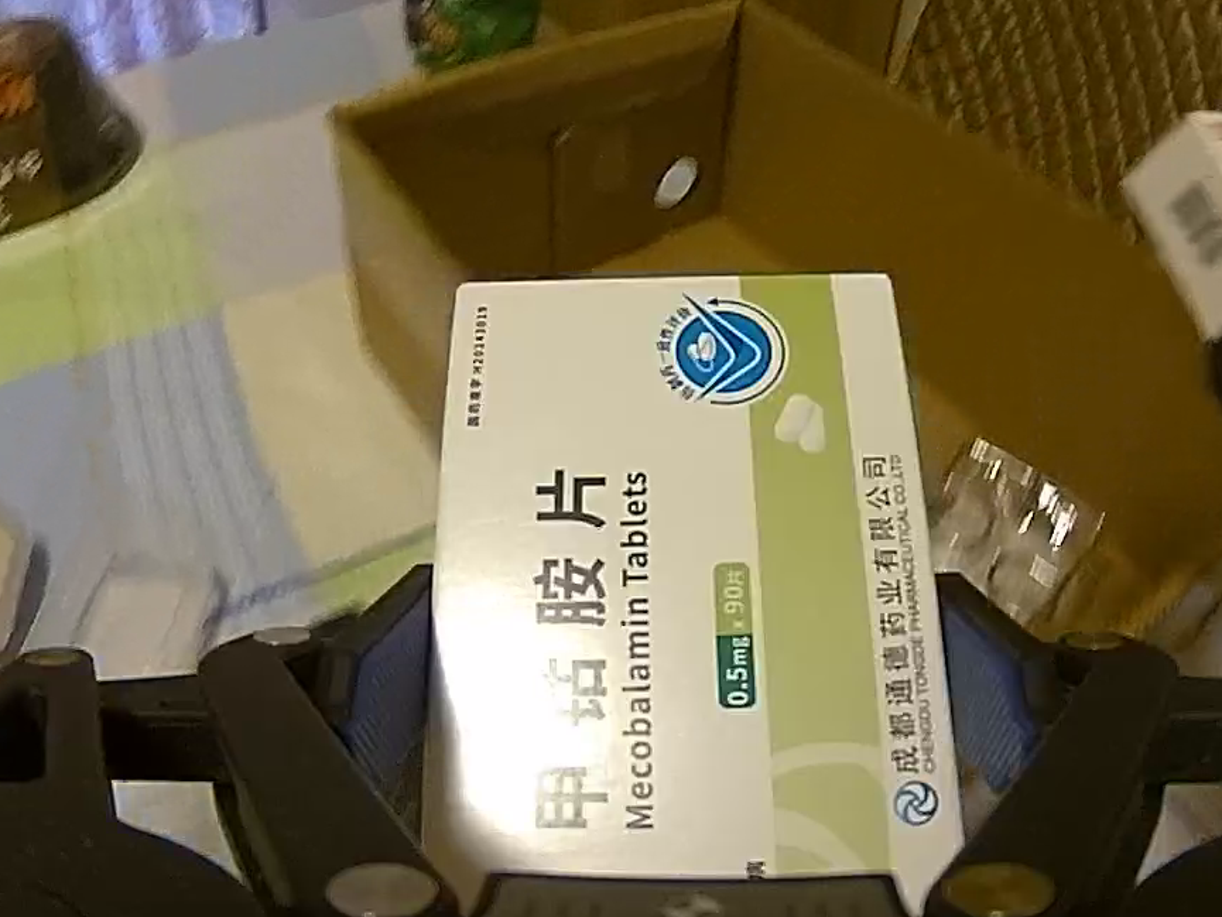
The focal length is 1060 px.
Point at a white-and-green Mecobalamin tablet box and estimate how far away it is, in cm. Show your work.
Position in the image: (681, 578)
Edges: (432, 590), (934, 592)
Size in the image = √((934 − 432)² + (592 − 590)²) = 502 px
Actual size ≈ 6.7 cm
Depth = focal length × actual size ÷ size in the image = 1060 × 6.7 ÷ 502 = 14.1 cm
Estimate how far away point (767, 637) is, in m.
0.133
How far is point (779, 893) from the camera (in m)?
0.061
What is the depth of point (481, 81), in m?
0.424
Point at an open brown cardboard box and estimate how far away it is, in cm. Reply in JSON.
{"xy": [1015, 267], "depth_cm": 41.6}
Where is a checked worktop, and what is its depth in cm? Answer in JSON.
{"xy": [9, 336], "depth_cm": 45.5}
